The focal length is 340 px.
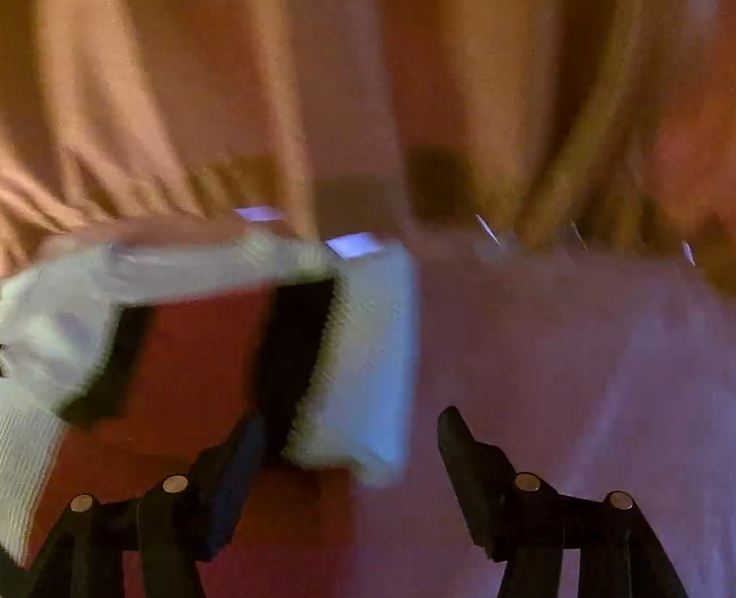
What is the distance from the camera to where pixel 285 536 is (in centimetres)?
15.7

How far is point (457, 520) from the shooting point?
0.552ft

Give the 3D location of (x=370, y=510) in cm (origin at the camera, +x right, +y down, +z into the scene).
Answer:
(0.3, 12.4, 17.5)

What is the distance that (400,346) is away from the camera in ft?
0.863

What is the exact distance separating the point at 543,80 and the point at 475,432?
32.5 centimetres

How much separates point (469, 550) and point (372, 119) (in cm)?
35.7

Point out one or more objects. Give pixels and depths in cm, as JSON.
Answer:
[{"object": "sweater", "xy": [194, 357], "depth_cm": 25.2}, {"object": "sleeve", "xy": [371, 379], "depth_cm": 24.1}]

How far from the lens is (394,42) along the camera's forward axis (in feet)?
0.860

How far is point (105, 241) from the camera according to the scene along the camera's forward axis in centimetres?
39.5

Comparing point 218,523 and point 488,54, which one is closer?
point 218,523

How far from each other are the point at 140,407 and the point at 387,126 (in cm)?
33.8

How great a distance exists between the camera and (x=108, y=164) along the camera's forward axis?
32.2cm

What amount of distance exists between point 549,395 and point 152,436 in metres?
0.296

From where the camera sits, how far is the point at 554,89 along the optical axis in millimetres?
260

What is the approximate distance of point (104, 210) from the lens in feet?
1.240

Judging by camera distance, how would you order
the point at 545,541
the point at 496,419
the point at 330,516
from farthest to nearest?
the point at 496,419, the point at 330,516, the point at 545,541

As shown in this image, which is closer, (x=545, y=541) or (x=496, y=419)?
(x=545, y=541)

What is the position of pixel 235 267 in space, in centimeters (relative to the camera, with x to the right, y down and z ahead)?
(-13.7, -3.5, 34.0)
